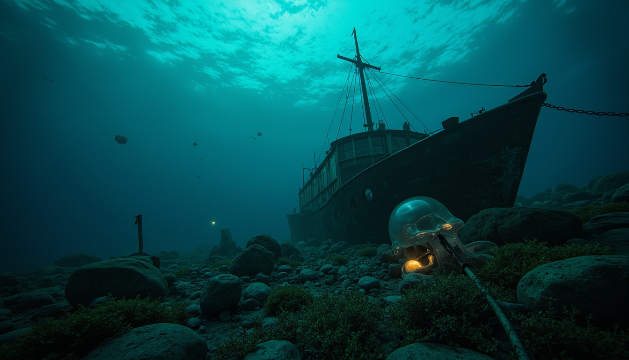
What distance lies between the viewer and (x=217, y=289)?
4129 millimetres

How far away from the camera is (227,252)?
19.1m

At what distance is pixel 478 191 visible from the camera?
6.62 m

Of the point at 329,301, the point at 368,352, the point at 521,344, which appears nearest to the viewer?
the point at 521,344

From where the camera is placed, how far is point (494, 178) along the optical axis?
20.7ft

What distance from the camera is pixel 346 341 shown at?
2385mm

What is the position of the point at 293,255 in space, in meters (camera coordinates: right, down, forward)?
(-1.13, 4.01, 10.99)

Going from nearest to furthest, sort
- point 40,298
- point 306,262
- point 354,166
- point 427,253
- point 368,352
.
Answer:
point 368,352 → point 427,253 → point 40,298 → point 306,262 → point 354,166

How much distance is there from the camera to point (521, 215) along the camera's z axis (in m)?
4.29

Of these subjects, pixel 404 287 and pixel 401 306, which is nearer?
pixel 401 306

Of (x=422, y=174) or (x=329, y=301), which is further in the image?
(x=422, y=174)

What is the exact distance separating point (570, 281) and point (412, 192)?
6059 millimetres

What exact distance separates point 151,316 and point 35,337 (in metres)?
1.15

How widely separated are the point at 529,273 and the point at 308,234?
20.2 metres

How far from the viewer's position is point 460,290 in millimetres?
2570

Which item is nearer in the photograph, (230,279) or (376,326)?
(376,326)

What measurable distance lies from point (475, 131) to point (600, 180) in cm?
1973

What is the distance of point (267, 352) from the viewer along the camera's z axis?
2.26 m

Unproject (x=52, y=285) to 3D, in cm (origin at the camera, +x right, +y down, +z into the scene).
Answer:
(-1339, 540, 1059)

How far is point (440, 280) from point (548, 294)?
3.32 ft

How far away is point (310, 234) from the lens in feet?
69.8

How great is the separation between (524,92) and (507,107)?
510 millimetres

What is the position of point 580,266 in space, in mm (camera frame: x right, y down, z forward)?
(2899, 936, 2258)
